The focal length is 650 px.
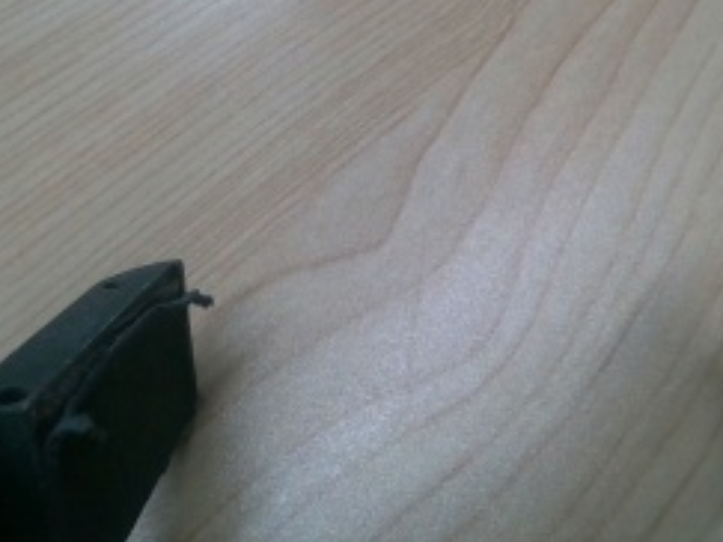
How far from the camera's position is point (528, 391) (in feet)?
0.325

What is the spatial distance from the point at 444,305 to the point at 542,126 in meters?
0.042

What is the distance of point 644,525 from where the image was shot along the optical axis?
0.090 meters

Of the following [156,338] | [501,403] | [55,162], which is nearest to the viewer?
[156,338]

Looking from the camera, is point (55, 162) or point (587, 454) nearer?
point (587, 454)

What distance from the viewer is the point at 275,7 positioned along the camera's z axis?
0.137 m

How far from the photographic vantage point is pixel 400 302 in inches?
4.20

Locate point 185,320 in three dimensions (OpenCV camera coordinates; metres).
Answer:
(-0.023, 0.006, 0.086)

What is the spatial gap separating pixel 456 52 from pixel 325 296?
0.059m

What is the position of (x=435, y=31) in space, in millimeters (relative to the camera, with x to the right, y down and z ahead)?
(16, -50, 132)

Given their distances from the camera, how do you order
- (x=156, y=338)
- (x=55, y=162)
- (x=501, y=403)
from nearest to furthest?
(x=156, y=338), (x=501, y=403), (x=55, y=162)

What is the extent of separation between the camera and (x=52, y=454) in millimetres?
60

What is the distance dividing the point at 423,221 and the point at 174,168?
0.047 meters

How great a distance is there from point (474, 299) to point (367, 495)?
0.116 feet

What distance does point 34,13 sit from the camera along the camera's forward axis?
139mm

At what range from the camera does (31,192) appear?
11.9cm

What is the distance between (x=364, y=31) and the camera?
5.22 inches

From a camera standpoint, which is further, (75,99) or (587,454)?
(75,99)

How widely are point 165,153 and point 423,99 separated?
1.97 inches

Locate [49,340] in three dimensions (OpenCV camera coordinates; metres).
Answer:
(-0.032, 0.007, 0.068)

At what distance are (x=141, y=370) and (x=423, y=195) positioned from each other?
59 millimetres

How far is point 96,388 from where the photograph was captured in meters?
0.067

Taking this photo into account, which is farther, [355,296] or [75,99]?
[75,99]
